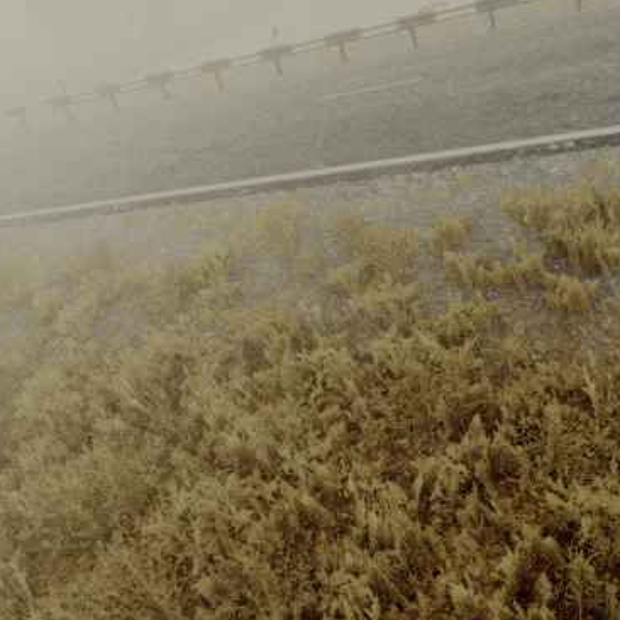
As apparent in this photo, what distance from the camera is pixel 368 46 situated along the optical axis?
1567cm

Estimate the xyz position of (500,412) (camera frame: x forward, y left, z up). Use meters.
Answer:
(3.94, -1.41, -0.74)

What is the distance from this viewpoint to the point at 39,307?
7.25 meters

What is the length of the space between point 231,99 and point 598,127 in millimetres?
9843

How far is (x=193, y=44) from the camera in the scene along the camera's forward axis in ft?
101

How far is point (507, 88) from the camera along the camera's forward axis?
847 cm

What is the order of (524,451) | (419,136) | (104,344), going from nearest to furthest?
(524,451)
(104,344)
(419,136)

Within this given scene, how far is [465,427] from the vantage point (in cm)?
416

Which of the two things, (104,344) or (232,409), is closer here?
(232,409)

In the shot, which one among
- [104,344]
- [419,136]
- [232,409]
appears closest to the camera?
[232,409]

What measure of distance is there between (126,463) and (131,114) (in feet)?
46.1

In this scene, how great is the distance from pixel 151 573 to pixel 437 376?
7.25 feet

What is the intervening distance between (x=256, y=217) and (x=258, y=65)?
45.4 ft

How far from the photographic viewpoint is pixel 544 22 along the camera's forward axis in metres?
11.5

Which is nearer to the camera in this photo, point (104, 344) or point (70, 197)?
point (104, 344)

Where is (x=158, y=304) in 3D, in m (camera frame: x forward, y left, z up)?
(6.46, 1.71, 0.10)

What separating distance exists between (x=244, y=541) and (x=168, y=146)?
9545 mm

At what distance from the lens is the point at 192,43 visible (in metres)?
30.8

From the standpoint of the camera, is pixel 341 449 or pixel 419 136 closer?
pixel 341 449

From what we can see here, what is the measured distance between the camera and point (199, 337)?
6.06 meters

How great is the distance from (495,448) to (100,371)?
160 inches

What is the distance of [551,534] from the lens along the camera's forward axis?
10.8 feet
